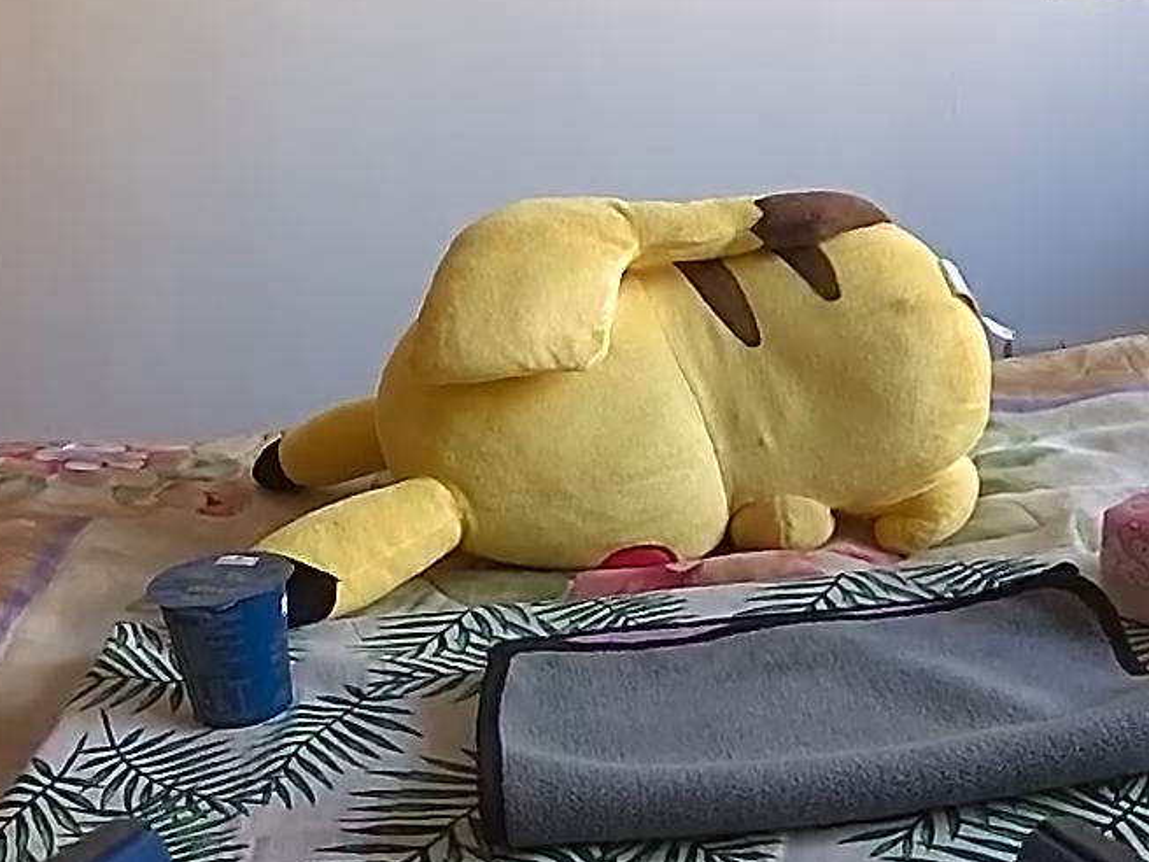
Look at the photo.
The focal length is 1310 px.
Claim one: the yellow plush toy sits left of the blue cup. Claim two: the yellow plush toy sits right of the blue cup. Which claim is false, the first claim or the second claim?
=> the first claim
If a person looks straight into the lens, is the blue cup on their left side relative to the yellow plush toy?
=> no
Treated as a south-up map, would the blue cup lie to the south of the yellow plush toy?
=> no
